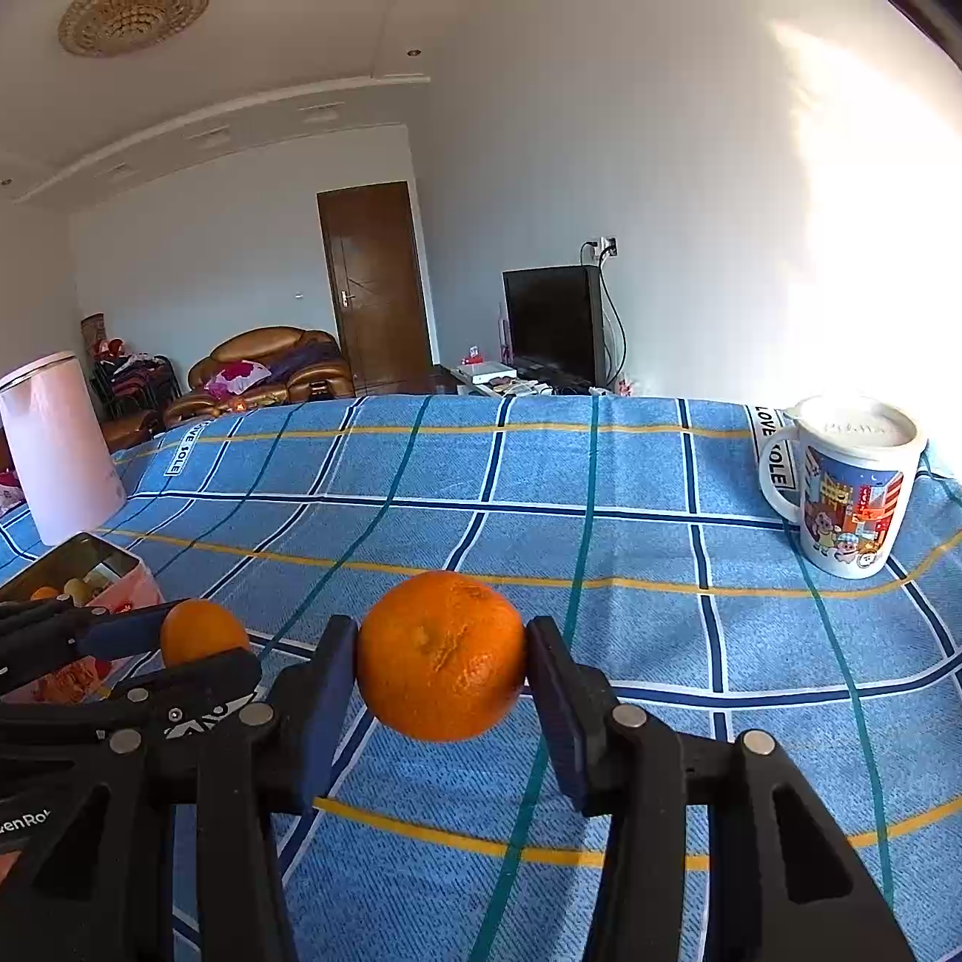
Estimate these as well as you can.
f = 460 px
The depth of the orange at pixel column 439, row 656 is 0.103 m.
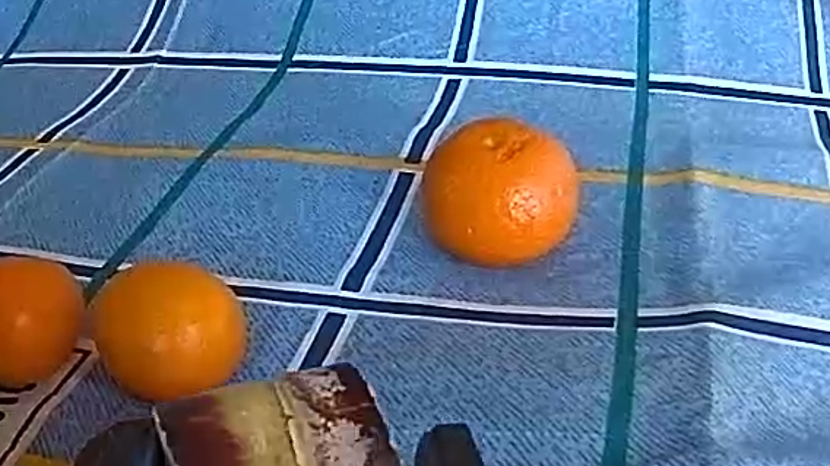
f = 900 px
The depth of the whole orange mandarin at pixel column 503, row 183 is 0.248 m.
